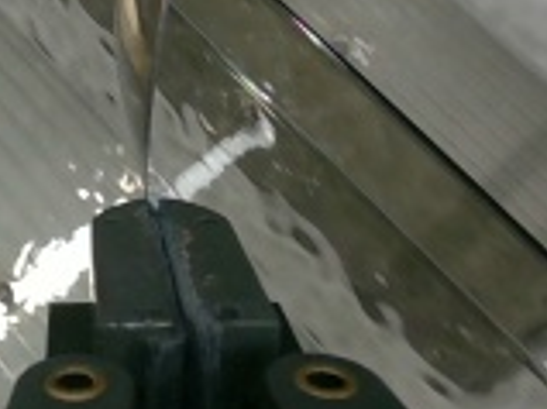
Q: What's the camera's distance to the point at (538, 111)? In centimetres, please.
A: 36.1 centimetres
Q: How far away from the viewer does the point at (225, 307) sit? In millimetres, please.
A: 76 millimetres
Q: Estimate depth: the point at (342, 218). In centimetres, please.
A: 22.5 centimetres
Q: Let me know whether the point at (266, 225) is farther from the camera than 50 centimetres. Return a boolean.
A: false
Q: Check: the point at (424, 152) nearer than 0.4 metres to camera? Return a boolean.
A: true
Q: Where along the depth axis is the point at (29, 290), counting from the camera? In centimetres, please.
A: 24.2 centimetres
